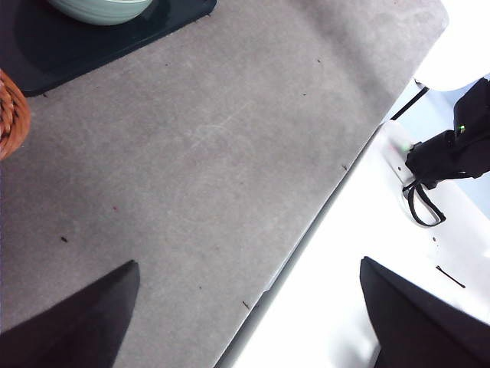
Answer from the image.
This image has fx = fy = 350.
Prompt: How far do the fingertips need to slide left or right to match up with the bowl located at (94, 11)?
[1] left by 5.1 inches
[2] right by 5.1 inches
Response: [1]

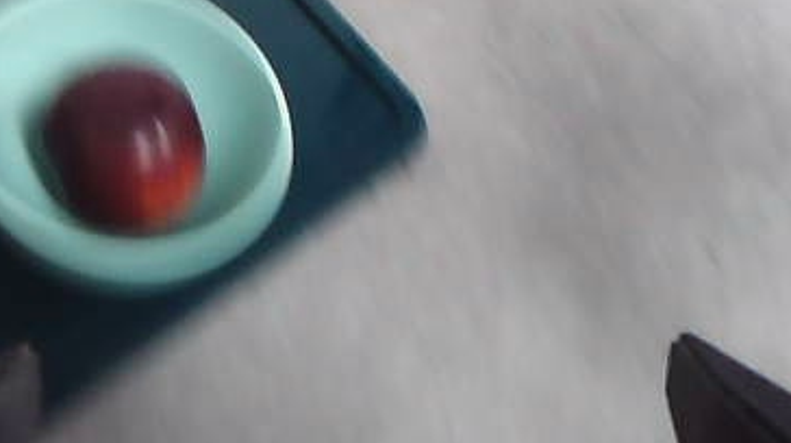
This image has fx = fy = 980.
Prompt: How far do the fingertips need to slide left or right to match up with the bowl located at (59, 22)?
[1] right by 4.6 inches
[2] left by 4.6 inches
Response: [2]

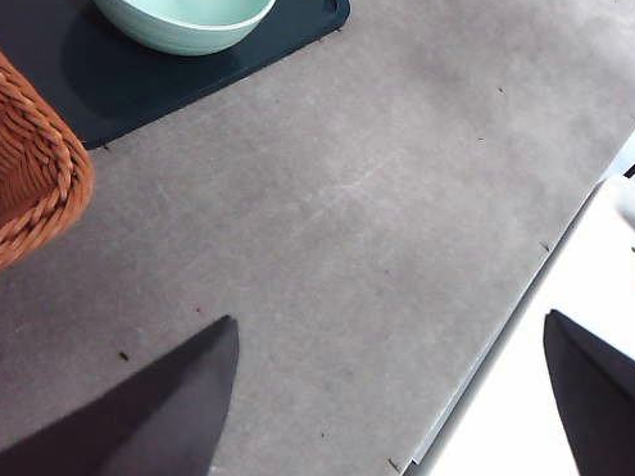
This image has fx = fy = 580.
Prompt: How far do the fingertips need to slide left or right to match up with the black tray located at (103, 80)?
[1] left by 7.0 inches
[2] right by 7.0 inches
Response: [1]

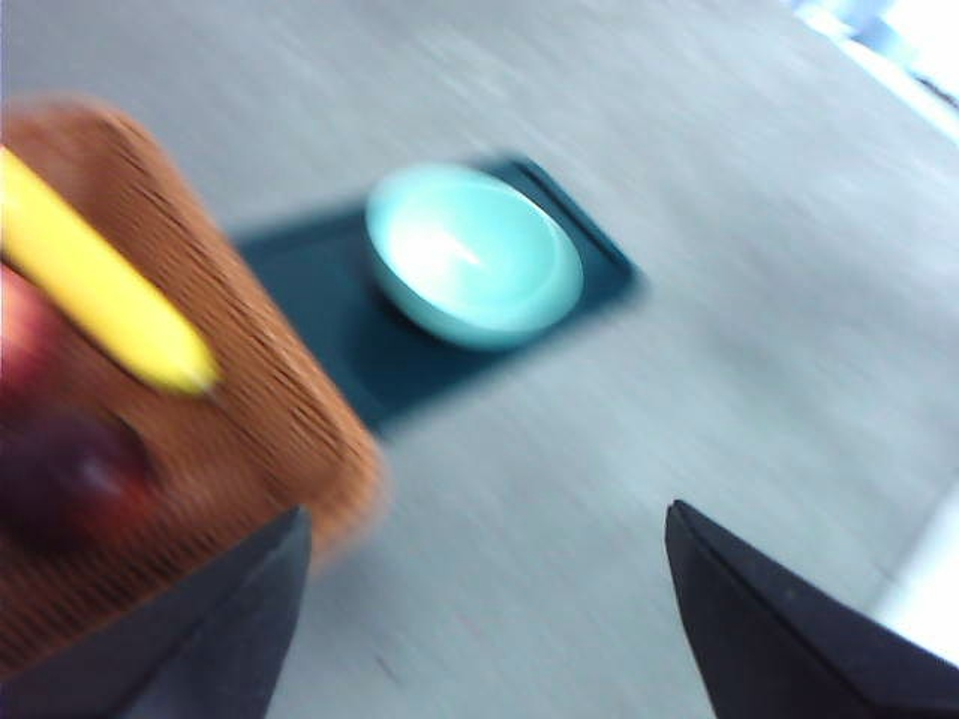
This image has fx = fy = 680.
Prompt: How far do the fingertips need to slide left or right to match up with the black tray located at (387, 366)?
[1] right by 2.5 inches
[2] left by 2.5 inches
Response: [2]

